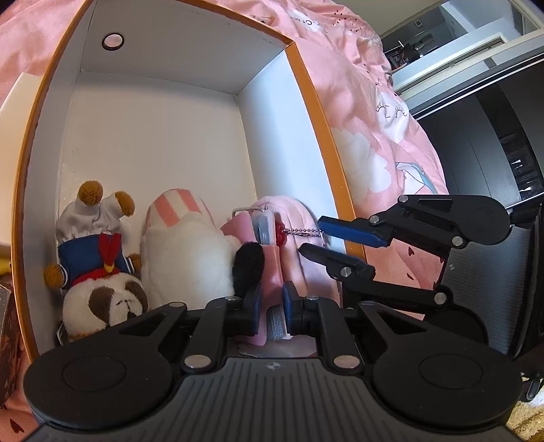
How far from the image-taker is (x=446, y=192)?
454mm

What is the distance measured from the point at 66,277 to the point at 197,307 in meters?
0.085

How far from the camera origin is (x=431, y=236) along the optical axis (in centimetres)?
13.9

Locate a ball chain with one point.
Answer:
(300, 231)

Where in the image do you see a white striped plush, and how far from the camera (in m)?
[184,252], 0.147 m

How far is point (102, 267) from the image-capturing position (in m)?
0.129

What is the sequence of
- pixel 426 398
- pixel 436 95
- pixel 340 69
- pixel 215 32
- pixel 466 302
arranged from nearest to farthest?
1. pixel 426 398
2. pixel 466 302
3. pixel 215 32
4. pixel 340 69
5. pixel 436 95

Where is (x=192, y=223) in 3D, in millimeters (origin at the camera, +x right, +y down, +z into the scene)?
(-51, -3, 159)

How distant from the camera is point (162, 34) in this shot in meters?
0.176

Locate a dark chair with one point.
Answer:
(493,265)

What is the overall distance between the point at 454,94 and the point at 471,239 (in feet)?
6.824

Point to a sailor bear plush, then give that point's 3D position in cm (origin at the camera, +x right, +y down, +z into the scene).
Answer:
[92, 252], at (-10.8, 1.5, 12.4)

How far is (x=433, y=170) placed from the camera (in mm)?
486

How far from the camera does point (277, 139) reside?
0.259 metres

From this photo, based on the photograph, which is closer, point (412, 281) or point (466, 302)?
point (466, 302)

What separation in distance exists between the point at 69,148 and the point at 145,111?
9.1 centimetres

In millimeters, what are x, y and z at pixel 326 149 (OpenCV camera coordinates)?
(47, -69, 212)

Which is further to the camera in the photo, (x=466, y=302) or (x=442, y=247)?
(x=442, y=247)

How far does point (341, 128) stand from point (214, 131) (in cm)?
17.8

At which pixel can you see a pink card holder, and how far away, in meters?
[272,265], 0.169 meters

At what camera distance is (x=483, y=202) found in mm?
129

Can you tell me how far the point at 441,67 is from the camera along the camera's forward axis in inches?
81.51
